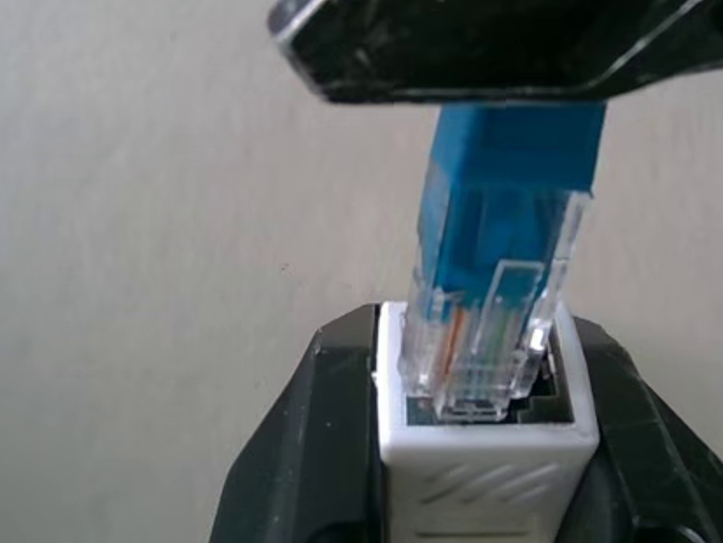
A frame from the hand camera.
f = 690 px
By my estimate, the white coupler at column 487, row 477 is 6.7 centimetres from the camera.
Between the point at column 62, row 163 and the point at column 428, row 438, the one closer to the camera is the point at column 428, row 438.
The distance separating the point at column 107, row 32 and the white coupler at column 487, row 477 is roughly 9.9 centimetres.
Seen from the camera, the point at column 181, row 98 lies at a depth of 11.7 centimetres.
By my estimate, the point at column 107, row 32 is 12.1 centimetres from the camera.
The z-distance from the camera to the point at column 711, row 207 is 11.9 centimetres.
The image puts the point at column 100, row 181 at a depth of 11.0 centimetres.
